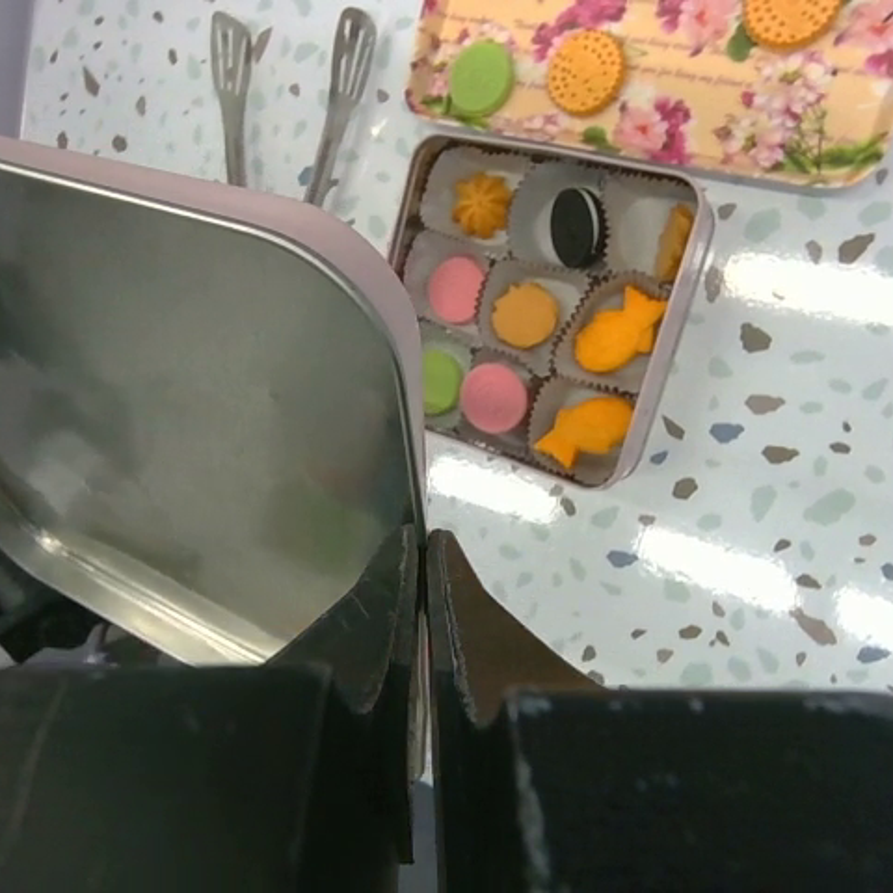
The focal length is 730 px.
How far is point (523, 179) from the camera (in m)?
0.44
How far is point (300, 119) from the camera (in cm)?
54.9
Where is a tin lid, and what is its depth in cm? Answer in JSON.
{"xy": [151, 371], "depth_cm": 15.8}
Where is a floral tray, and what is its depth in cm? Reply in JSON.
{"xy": [709, 101], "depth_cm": 41.9}
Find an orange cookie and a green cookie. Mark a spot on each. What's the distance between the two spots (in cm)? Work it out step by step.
Orange cookie: at (586, 69), depth: about 43.7 cm
Green cookie: at (482, 69), depth: about 47.0 cm
Difference in the image plane: about 6.3 cm
Depth difference = 47.0 - 43.7 = 3.3 cm
Straight-line distance = sqrt(difference in the image plane^2 + depth difference^2) = sqrt(6.3^2 + 3.3^2) = 7.1 cm
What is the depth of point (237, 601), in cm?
22.6
